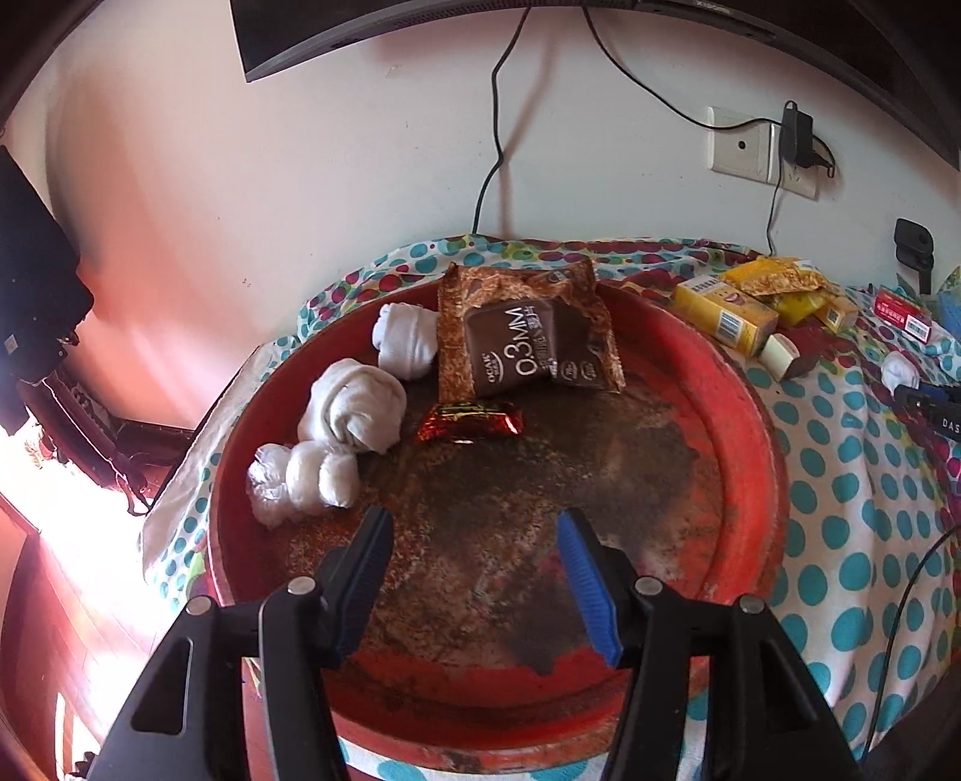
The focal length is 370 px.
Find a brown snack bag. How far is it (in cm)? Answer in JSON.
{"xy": [509, 329], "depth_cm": 23.6}
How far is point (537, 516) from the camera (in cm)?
18.5
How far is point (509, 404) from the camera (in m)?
0.221
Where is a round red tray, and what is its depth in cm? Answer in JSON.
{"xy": [475, 671], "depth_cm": 13.4}
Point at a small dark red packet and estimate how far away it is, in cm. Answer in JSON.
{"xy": [462, 421], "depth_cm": 21.5}
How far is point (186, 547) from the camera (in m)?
0.353
